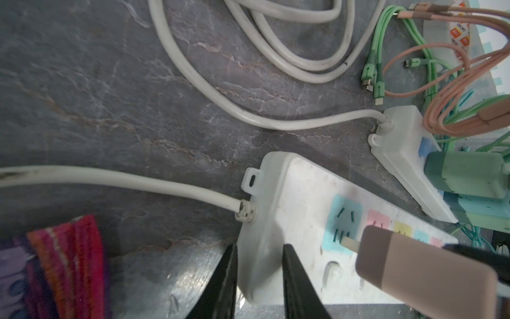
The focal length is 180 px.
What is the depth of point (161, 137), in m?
0.09
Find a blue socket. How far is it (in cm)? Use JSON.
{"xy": [344, 218], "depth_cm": 12.1}
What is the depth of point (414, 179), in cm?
18.8
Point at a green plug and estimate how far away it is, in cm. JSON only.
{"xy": [466, 173], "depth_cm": 15.5}
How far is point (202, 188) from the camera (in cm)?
9.9
